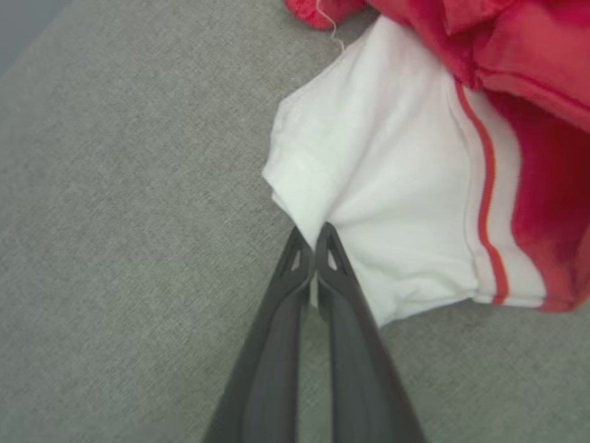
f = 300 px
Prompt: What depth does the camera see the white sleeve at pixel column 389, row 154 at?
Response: 11.6 cm

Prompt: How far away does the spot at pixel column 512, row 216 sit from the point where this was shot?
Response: 11.5 cm

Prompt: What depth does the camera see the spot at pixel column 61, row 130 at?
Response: 17.8 cm

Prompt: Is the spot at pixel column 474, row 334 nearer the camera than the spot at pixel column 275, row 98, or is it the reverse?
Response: the spot at pixel column 474, row 334

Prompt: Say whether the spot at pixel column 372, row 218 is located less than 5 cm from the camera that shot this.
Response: no

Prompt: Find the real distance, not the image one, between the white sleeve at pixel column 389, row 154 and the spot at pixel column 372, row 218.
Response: 2.6 cm

